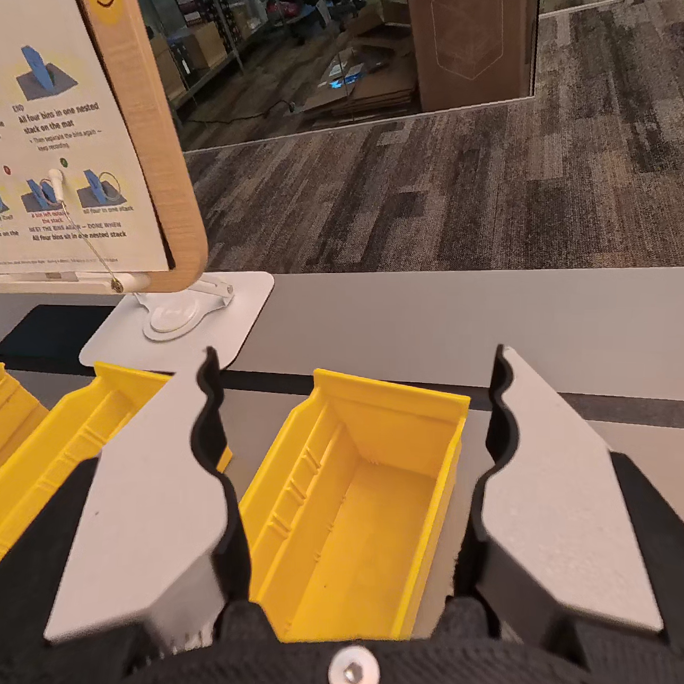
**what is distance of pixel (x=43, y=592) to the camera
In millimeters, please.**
62 millimeters.

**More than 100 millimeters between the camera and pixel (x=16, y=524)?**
Yes.

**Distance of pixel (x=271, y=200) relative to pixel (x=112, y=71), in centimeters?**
212.7 centimeters.

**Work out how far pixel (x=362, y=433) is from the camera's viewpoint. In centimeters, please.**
31.8 centimeters.

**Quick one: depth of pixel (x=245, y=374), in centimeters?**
45.3 centimeters.

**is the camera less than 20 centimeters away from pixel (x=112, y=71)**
No.

